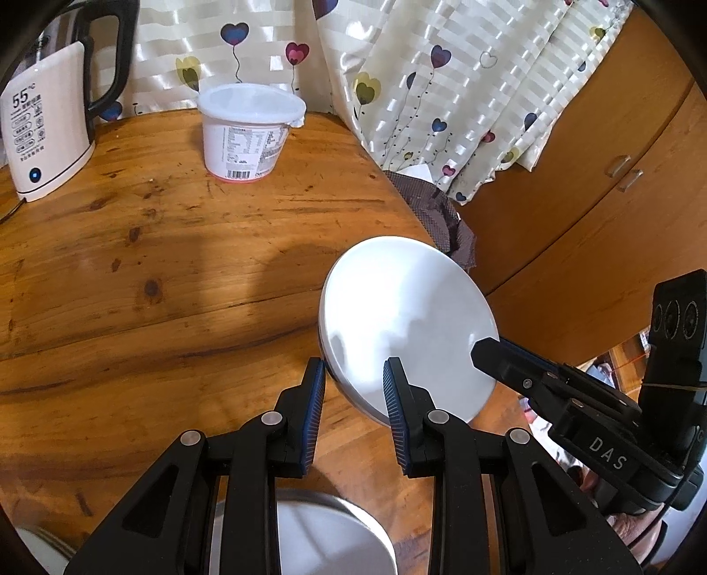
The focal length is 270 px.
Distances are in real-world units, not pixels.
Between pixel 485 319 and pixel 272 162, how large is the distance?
26.7 cm

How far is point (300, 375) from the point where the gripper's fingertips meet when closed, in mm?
77

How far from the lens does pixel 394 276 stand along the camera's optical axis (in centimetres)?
16.6

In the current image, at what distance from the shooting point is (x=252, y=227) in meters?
0.244

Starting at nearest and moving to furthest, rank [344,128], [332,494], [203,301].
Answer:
1. [332,494]
2. [203,301]
3. [344,128]

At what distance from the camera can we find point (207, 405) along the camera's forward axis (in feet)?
0.508

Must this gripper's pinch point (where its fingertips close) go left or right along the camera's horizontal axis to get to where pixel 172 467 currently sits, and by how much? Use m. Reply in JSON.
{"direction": "left", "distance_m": 0.050}

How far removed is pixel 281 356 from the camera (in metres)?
0.194

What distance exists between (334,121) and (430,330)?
0.452 m

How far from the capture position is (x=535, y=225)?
2.323ft

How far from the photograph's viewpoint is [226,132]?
0.666ft

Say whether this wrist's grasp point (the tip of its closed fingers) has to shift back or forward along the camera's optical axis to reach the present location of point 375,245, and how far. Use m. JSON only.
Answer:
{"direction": "forward", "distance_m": 0.024}

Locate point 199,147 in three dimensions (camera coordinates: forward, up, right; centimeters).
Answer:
(27.4, 19.4, -19.8)

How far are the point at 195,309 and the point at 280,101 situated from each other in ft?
0.742

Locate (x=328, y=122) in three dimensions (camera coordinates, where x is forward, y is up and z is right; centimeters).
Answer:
(42.9, 32.3, -4.3)

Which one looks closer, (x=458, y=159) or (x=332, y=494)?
(x=332, y=494)

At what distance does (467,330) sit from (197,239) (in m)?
0.231

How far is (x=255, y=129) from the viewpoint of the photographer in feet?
0.684

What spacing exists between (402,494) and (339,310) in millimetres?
159

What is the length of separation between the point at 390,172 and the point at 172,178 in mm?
531

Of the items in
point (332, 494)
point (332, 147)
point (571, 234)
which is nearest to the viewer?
point (332, 494)

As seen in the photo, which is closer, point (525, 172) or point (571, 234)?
point (571, 234)

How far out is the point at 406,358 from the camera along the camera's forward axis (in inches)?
6.52

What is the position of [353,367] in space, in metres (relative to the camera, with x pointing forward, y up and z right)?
(0.137, -0.037, 0.001)

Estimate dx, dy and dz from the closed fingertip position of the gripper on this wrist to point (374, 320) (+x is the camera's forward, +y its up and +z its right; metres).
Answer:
(0.030, 0.020, 0.014)

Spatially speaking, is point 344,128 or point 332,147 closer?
point 332,147

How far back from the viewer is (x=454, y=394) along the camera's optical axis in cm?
14.3
